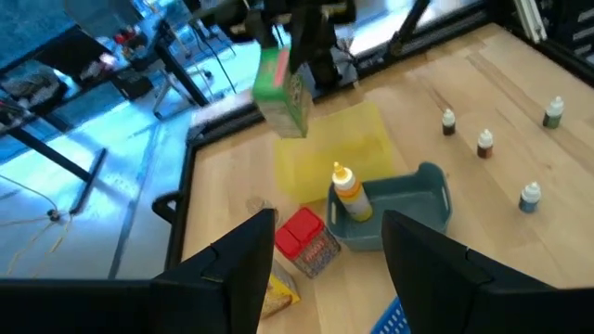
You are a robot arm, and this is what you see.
- Which side of the photo is the teal tray at (x=413, y=194) not on, right or left?
= left
- The teal tray at (x=413, y=194) gets reached by a sideways scan starting at the image centre if the scan goes which way, right or left?
= right
